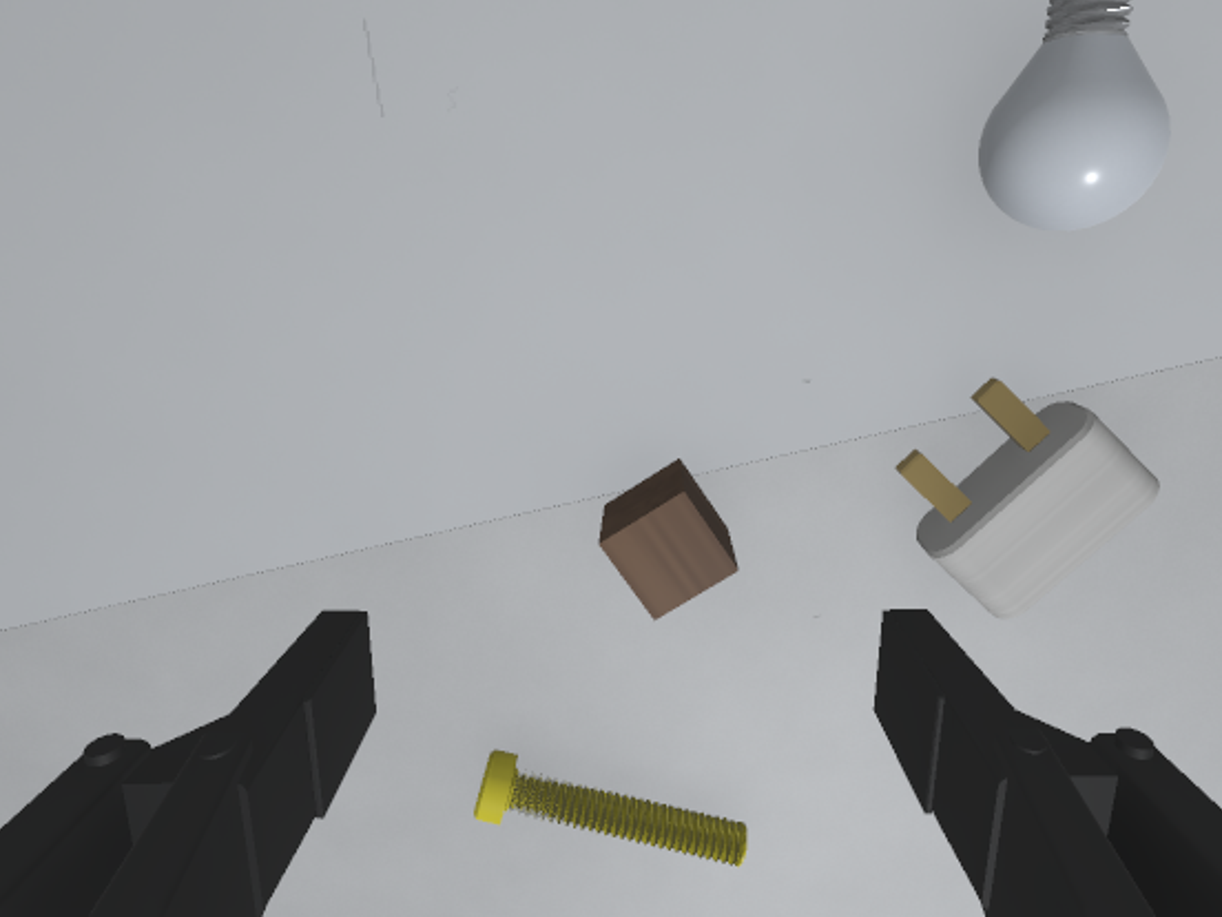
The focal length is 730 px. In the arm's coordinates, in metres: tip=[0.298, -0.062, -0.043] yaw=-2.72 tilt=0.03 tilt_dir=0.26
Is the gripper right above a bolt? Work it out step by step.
Bolt: pixel (607, 814)
Spot straight below the gripper: (630, 577)
Gap right in the picture ≈ -0.005 m
Gap up in the picture ≈ -0.058 m
Picture right, in the arm's axes = (cos(yaw), sin(yaw)) = (cos(-2.72), sin(-2.72)) = (-0.912, -0.409)
Picture up, in the arm's axes = (-sin(yaw), cos(yaw)) = (0.409, -0.912)
Move = gap right × picture right + gap up × picture up = -0.005 × (-0.912, -0.409) + (-0.058) × (0.409, -0.912) = (-0.019, 0.055) m
Target = tip + move = (0.298, -0.062) + (-0.019, 0.055) = (0.279, -0.007) m
Distance to move = √((-0.019)² + 0.055²) = 0.058 m
Lined up (within 0.02 m)? 0.058 ≥ 0.02, so no
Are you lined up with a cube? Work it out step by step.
Cube: pixel (667, 539)
Spot straight below the gripper: (630, 577)
Gap right in the picture ≈ 0.008 m
Gap up in the picture ≈ 0.020 m
Picture right, in the arm's axes = (cos(yaw), sin(yaw)) = (cos(-2.72), sin(-2.72)) = (-0.912, -0.409)
Picture up, in the arm's axes = (-sin(yaw), cos(yaw)) = (0.409, -0.912)
Move = gap right × picture right + gap up × picture up = 0.008 × (-0.912, -0.409) + 0.020 × (0.409, -0.912) = (0.001, -0.022) m
Target = tip + move = (0.298, -0.062) + (0.001, -0.022) = (0.299, -0.084) m
Distance to move = √(0.001² + (-0.022)²) = 0.022 m
Lined up (within 0.02 m)? 0.022 ≥ 0.02, so no
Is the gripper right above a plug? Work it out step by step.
Plug: pixel (1030, 501)
Spot straight below the gripper: (630, 577)
Gap right in the picture ≈ 0.083 m
Gap up in the picture ≈ 0.027 m
Picture right, in the arm's axes = (cos(yaw), sin(yaw)) = (cos(-2.72), sin(-2.72)) = (-0.912, -0.409)
Picture up, in the arm's axes = (-sin(yaw), cos(yaw)) = (0.409, -0.912)
Move = gap right × picture right + gap up × picture up = 0.083 × (-0.912, -0.409) + 0.027 × (0.409, -0.912) = (-0.065, -0.059) m
Target = tip + move = (0.298, -0.062) + (-0.065, -0.059) = (0.233, -0.121) m
Distance to move = √((-0.065)² + (-0.059)²) = 0.088 m
Lined up (within 0.02 m)? 0.088 ≥ 0.02, so no
